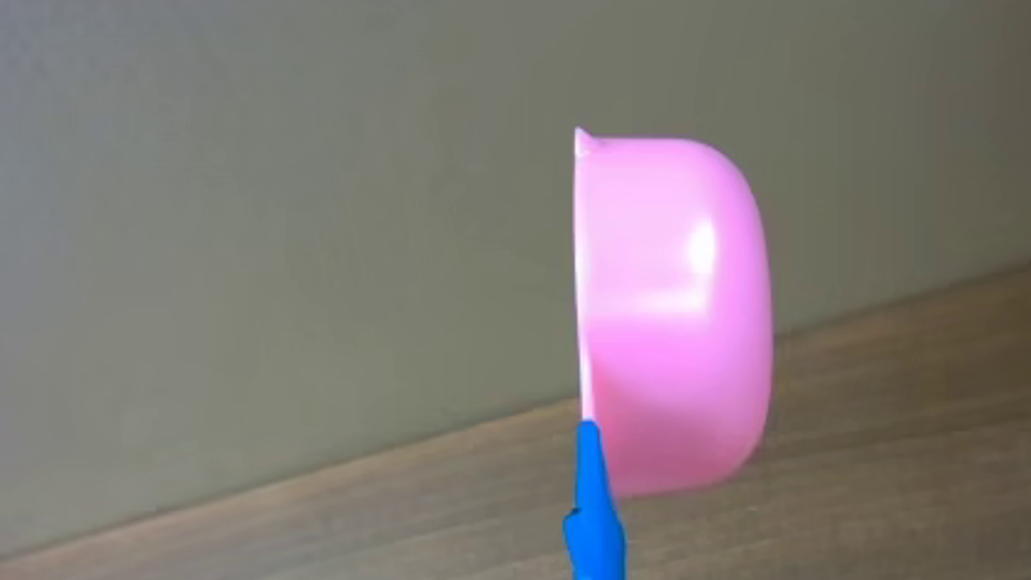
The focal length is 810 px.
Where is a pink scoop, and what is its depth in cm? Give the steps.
Location: (672, 263)
Opposite edges: (666, 141), (682, 490)
Span in the image = √((682 - 666)² + (490 - 141)²) = 349 px
Physical span ≈ 6.1 cm
Depth = focal length × physical span / span in the image = 810 × 6.1 / 349 = 14.2 cm
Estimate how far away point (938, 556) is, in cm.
45.1
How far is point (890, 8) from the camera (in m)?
0.440
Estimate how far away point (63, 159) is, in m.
0.468
